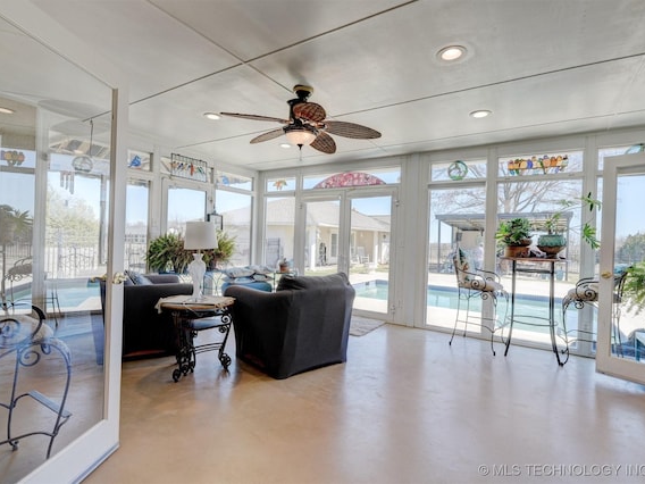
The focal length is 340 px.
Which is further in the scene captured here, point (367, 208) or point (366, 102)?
point (367, 208)

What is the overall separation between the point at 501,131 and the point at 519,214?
110 cm

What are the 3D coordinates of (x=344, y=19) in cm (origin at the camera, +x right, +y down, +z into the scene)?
(14, -135, 208)

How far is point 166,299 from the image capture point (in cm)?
321

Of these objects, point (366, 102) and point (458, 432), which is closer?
point (458, 432)

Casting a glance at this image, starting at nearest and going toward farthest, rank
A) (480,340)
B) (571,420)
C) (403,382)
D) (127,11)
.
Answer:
1. (127,11)
2. (571,420)
3. (403,382)
4. (480,340)

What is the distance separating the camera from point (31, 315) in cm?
236

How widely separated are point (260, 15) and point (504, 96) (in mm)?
2268

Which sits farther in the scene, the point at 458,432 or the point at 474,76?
the point at 474,76

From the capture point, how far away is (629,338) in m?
3.25

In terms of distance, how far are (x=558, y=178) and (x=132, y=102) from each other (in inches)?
194

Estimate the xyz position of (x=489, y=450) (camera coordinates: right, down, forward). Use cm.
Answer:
(103, 128, 210)

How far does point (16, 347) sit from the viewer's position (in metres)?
2.20

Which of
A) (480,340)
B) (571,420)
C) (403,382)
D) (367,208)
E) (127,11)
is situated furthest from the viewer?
(367,208)

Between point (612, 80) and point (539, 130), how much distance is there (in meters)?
1.21

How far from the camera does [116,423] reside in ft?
6.63

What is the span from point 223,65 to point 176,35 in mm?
437

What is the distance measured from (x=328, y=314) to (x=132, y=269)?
319 cm

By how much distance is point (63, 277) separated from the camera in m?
2.65

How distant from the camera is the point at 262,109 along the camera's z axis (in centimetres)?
357

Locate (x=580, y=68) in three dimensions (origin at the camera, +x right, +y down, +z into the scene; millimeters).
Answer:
(1959, -1313, 2593)

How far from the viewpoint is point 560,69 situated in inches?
103

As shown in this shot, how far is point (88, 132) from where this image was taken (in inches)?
104
